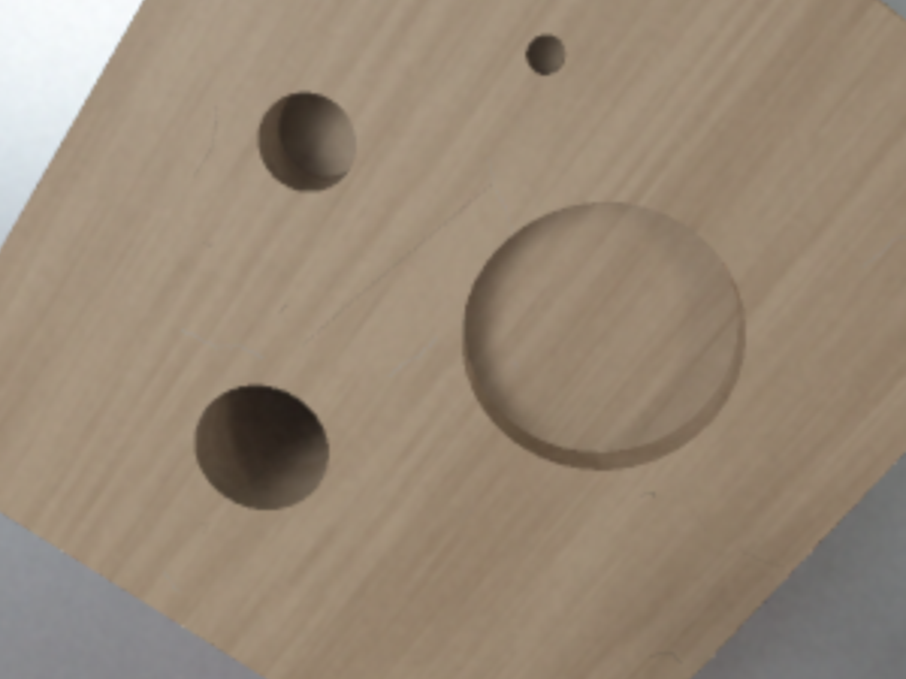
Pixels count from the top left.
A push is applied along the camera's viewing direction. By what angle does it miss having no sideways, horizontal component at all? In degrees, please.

19 deg

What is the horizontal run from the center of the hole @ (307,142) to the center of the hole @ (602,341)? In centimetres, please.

6 cm

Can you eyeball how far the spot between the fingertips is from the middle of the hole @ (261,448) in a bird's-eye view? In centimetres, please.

4 cm

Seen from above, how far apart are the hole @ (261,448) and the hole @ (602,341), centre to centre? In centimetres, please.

6 cm

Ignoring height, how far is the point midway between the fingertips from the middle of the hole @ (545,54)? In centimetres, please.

7 cm

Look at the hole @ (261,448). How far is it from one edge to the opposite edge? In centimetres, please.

2 cm

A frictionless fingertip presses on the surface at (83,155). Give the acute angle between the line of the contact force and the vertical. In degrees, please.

0 deg

